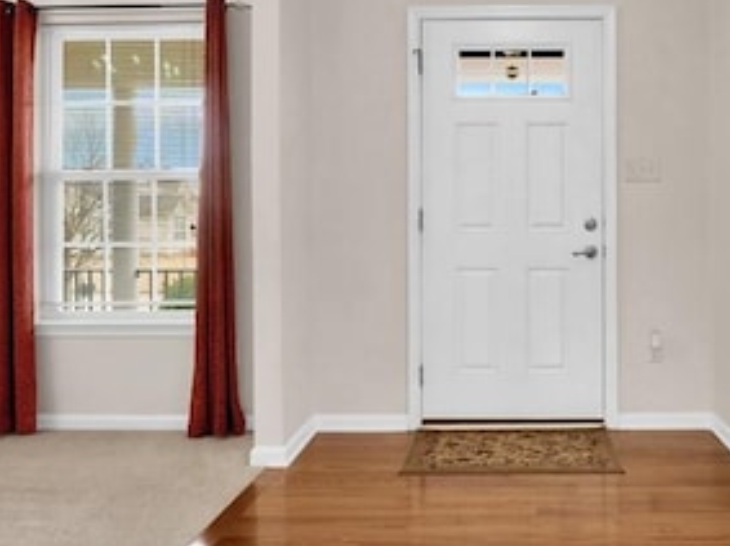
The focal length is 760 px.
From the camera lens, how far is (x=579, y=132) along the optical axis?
365 cm

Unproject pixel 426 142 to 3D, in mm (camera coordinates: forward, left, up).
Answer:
(3790, -326, 656)

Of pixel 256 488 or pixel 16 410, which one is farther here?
pixel 16 410

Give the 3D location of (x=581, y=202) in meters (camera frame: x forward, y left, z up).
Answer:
(3.67, -1.09, 0.36)

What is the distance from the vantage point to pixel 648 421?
3.64 meters

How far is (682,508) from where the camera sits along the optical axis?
8.67 ft

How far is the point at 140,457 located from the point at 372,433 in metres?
1.04

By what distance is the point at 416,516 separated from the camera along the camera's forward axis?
9.08 feet

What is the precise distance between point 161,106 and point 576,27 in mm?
2213

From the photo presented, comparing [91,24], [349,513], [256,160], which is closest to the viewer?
[349,513]

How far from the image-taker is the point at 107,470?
360cm

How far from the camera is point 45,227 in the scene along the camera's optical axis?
14.5 feet

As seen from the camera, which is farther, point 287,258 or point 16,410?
point 16,410

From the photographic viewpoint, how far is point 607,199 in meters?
3.62

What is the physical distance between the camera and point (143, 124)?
14.1 ft

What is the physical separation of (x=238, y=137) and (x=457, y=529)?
2.33m

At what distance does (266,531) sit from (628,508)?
49.8 inches

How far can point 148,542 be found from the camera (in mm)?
2770

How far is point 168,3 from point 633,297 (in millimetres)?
2786

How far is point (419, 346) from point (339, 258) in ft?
1.94

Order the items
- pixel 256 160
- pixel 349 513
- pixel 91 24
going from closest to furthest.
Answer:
pixel 349 513
pixel 256 160
pixel 91 24

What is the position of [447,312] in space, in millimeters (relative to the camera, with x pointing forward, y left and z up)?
(3834, -434, -196)
